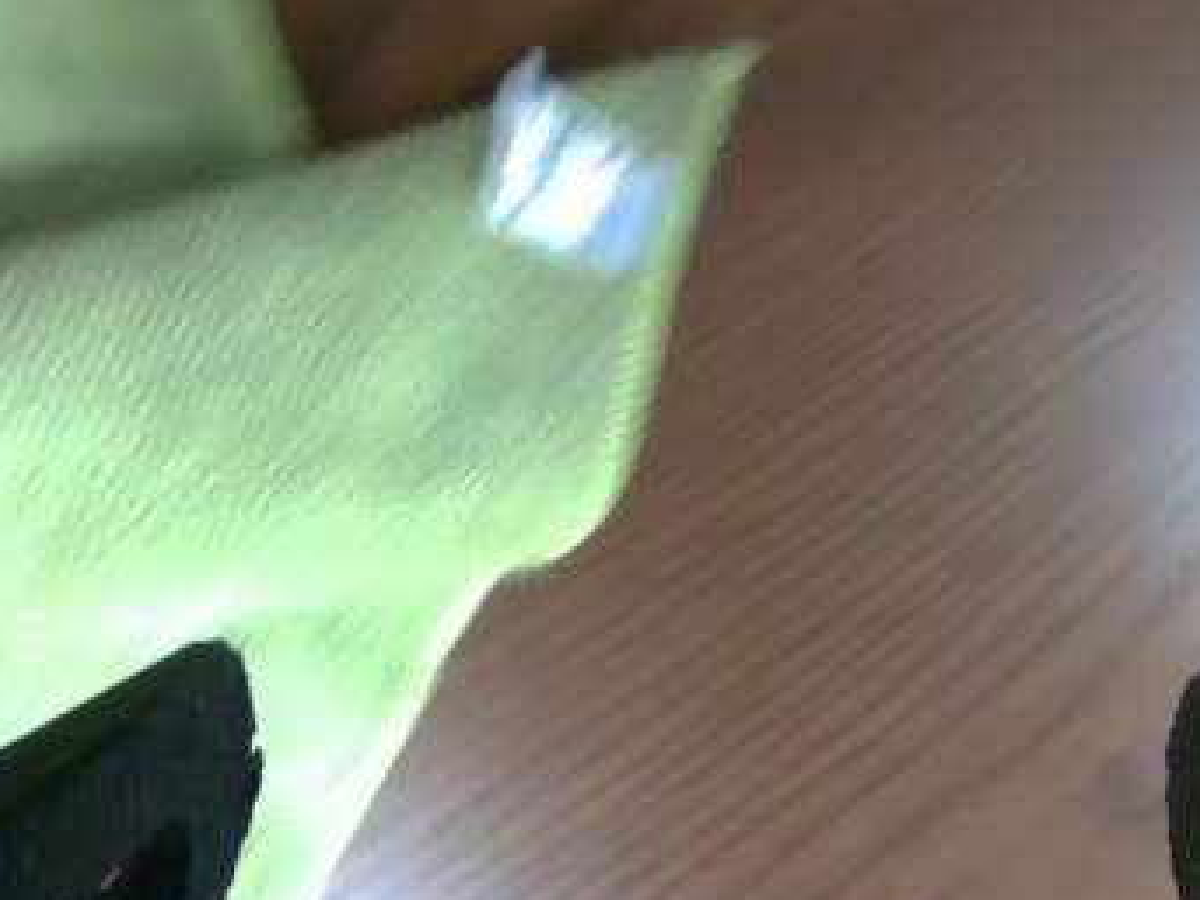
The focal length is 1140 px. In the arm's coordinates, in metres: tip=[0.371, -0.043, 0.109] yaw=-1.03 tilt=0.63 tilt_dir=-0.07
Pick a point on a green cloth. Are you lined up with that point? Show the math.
Green cloth: pixel (99, 379)
Going straight down, the gripper lands at: (457, 575)
Offset right in the image: about -0.058 m
Offset up in the image: about 0.032 m
Image right, in the arm's axes = (cos(yaw), sin(yaw)) = (cos(-1.03), sin(-1.03)) = (0.515, -0.857)
Image up, in the arm's axes = (-sin(yaw), cos(yaw)) = (0.857, 0.515)
Move = offset right * image right + offset up * image up = -0.058 * (0.515, -0.857) + 0.032 * (0.857, 0.515) = (-0.002, 0.066) m
Goal = tip + move = (0.371, -0.043) + (-0.002, 0.066) = (0.369, 0.023) m
Distance to move = sqrt((-0.002)^2 + 0.066^2) = 0.066 m
Lined up (within 0.02 m)? 0.066 >= 0.02, so no
